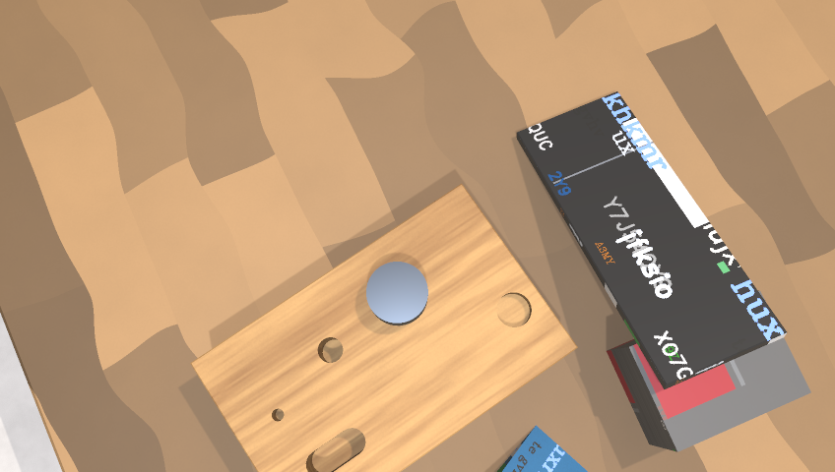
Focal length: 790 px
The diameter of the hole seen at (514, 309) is 1.5 centimetres.
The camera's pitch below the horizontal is 80°.
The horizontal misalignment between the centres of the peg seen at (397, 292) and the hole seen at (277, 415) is 6.9 centimetres.
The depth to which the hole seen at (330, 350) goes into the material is 1.8 centimetres.
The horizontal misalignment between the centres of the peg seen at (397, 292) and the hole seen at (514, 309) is 4.9 centimetres.
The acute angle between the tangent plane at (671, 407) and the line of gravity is 90°.
